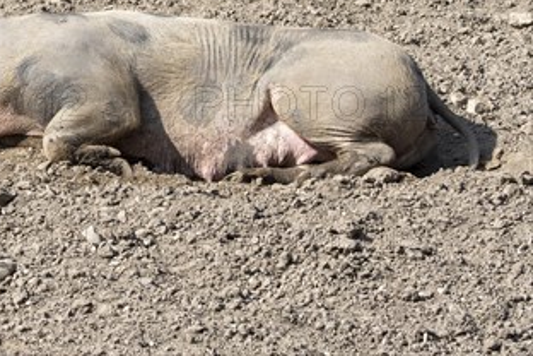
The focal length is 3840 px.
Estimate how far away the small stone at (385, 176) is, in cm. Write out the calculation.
Edges: (361, 179), (403, 174)
True span ~ 18.4 cm
Span in the image = sqrt((403 - 361)**2 + (179 - 174)**2) = 42 px
Depth = focal length * true span / span in the image = 3840 * 18.4 / 42 = 1682.3 cm
